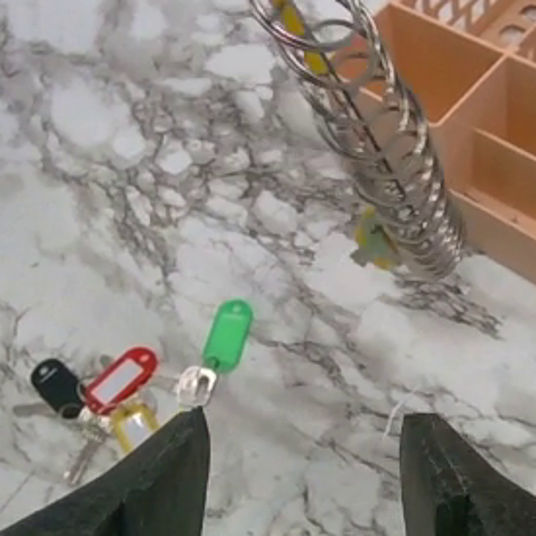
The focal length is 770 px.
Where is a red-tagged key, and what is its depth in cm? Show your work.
Position in the image: (133, 367)
Opposite edges: (88, 406), (153, 353)
Span in pixels = √((153 − 88)² + (406 − 353)²) = 84 px
Actual span ≈ 4.7 cm
Depth = focal length × actual span ÷ span in pixels = 770 × 4.7 ÷ 84 = 43.1 cm
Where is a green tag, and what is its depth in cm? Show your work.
Position in the image: (229, 332)
Opposite edges: (216, 372), (239, 301)
Span in pixels = √((239 − 216)² + (372 − 301)²) = 75 px
Actual span ≈ 4.6 cm
Depth = focal length × actual span ÷ span in pixels = 770 × 4.6 ÷ 75 = 47.2 cm
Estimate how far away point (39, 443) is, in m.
0.441
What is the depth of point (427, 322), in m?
0.436
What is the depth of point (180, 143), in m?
0.537
